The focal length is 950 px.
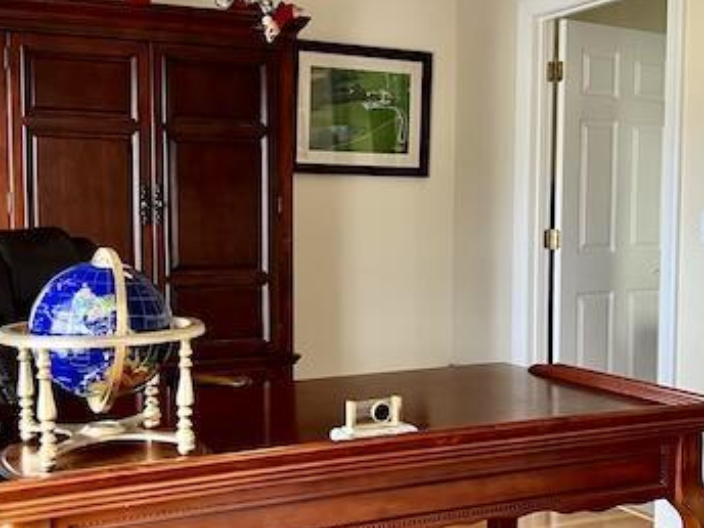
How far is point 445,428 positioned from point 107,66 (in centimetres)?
229

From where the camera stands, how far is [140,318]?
145 cm

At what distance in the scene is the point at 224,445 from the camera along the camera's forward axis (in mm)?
1535

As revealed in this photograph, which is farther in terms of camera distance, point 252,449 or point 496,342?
point 496,342

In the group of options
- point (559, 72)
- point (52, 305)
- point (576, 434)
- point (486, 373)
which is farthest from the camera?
point (559, 72)

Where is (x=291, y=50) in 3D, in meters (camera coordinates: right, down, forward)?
(-0.24, -0.84, 3.75)

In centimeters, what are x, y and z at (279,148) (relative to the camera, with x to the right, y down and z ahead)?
(-29, -45, 371)

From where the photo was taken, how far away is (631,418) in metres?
1.80

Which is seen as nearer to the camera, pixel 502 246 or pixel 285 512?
pixel 285 512

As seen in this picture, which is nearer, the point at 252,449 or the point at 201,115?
the point at 252,449

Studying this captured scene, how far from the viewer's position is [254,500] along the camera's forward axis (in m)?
1.48

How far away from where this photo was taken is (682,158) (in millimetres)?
3479

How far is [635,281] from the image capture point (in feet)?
14.9

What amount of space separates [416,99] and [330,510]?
340cm

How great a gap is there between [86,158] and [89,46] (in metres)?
0.40

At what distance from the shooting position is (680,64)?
3.47m

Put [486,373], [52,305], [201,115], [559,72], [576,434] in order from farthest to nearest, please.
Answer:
[559,72] > [201,115] > [486,373] > [576,434] > [52,305]

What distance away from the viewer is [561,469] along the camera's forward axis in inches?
69.8

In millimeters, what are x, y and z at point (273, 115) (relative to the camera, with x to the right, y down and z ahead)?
(-308, -578, 3698)

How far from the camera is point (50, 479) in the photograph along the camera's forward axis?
130cm

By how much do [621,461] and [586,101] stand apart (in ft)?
9.08

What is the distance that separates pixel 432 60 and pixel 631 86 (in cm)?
96

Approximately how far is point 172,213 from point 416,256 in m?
1.58
